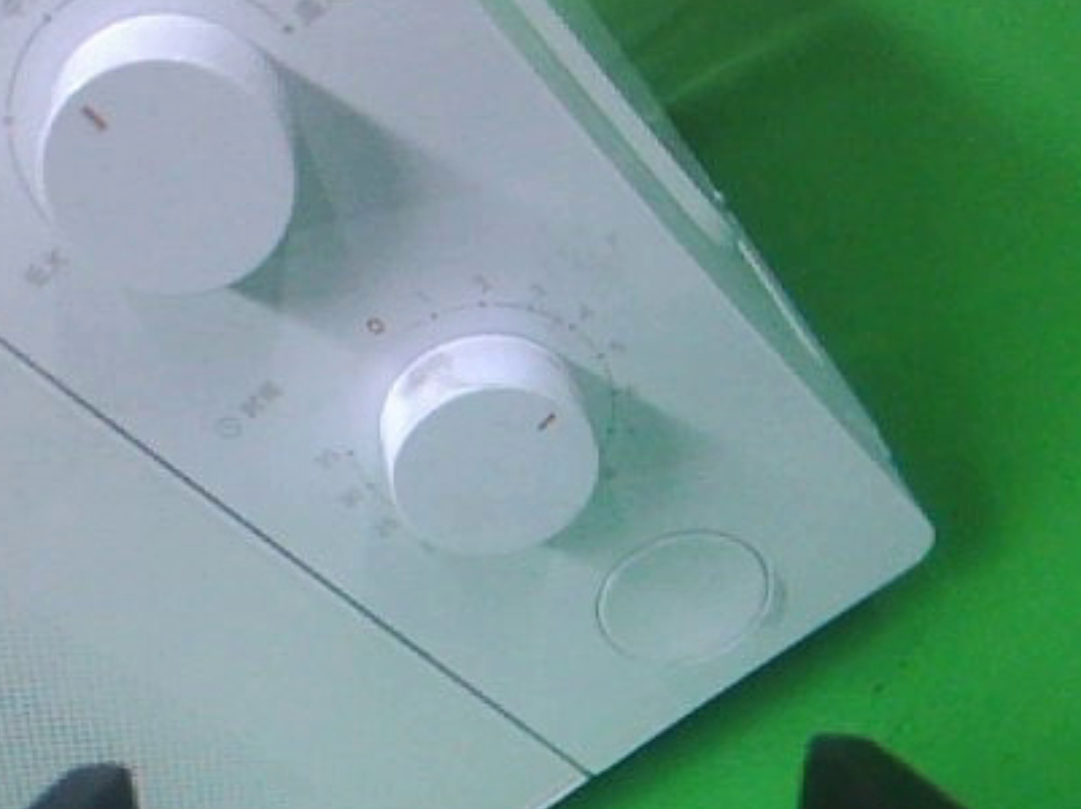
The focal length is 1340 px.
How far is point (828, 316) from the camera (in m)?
0.359
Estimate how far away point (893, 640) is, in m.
0.287
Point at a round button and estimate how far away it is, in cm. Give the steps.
Pixel: (680, 594)
Endpoints: (615, 646), (757, 551)
Apparent size = √((757 - 615)² + (646 - 551)²) = 171 px
Real size ≈ 3.5 cm
Depth = focal length · real size / apparent size = 1340 · 3.5 / 171 = 27.4 cm
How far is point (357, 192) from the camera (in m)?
0.213
